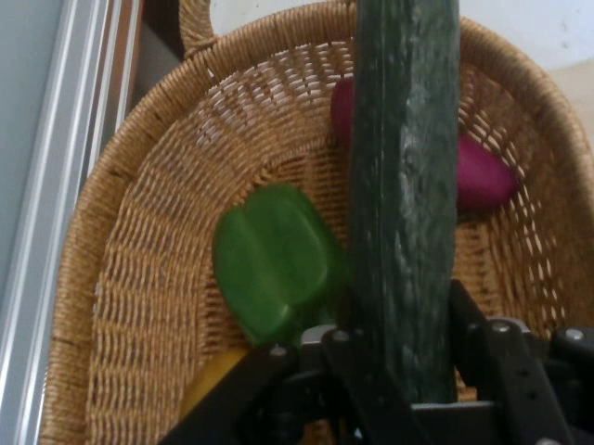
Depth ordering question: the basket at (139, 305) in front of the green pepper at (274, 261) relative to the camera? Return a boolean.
false

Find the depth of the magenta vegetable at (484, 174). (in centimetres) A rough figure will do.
~27 cm

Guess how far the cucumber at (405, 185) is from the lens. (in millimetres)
~159 mm

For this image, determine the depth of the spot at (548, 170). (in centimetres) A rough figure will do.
~25 cm

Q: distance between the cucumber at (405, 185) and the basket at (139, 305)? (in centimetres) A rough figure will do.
~21 cm

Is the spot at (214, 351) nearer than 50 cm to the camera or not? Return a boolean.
true

